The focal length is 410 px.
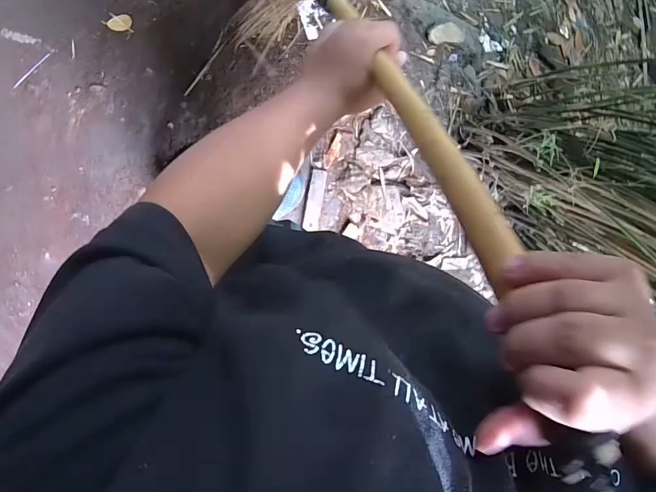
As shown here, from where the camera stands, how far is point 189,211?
303 mm

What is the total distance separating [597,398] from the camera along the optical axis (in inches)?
5.22

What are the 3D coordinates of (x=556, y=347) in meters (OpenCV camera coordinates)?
(0.103, 0.042, 0.156)

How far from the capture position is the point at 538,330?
0.167 m

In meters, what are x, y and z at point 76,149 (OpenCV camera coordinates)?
(-0.770, -0.321, 1.068)

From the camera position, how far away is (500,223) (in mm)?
232

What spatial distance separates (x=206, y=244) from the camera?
30.5 cm

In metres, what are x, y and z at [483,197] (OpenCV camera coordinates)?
(0.100, -0.032, 0.248)

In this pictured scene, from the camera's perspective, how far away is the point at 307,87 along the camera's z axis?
38.3cm

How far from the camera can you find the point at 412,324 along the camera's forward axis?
0.265m

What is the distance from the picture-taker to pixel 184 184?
0.307m

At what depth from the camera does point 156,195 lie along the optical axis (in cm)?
29.8
